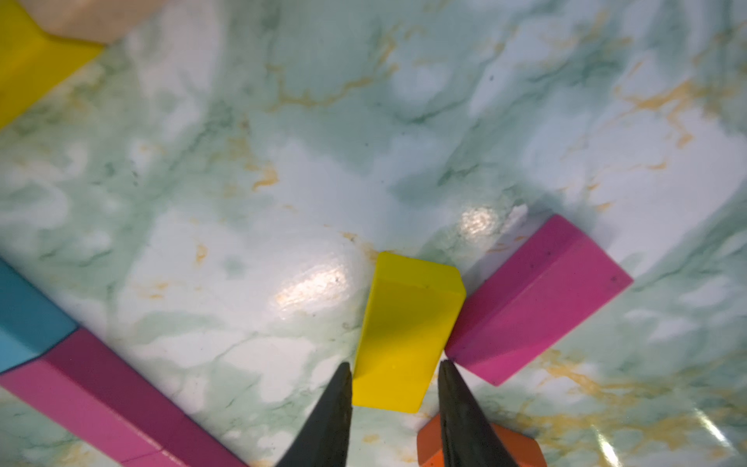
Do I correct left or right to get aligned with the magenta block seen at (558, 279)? right
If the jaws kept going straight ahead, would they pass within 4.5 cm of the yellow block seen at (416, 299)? Yes.
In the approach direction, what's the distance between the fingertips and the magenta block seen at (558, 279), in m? 0.006
